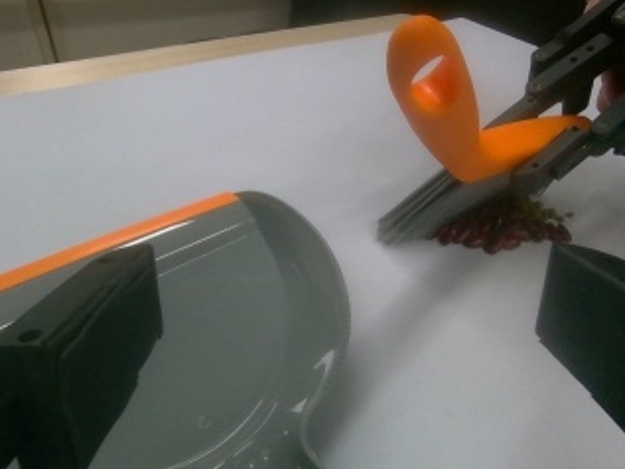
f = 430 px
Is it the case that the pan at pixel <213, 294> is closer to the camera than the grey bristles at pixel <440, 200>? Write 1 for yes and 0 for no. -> 1
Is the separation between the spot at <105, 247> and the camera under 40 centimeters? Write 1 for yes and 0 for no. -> 1
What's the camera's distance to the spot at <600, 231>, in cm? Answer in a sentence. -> The estimated depth of the spot at <600, 231> from the camera is 28.9 centimeters.
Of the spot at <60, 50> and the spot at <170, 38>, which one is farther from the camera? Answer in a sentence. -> Of the spot at <170, 38> and the spot at <60, 50>, the camera is farther from the spot at <170, 38>.
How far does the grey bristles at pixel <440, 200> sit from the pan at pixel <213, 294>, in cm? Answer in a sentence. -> Taking depth into account, the pan at pixel <213, 294> and the grey bristles at pixel <440, 200> are 13.3 centimeters apart.
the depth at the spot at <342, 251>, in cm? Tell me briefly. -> The camera depth at the spot at <342, 251> is 24.2 centimeters.
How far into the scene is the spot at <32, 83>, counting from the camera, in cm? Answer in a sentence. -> Along the camera's viewing axis, the spot at <32, 83> is 37.9 centimeters out.
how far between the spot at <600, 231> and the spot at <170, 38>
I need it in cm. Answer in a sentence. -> The straight-line distance between the spot at <600, 231> and the spot at <170, 38> is 151.8 centimeters.
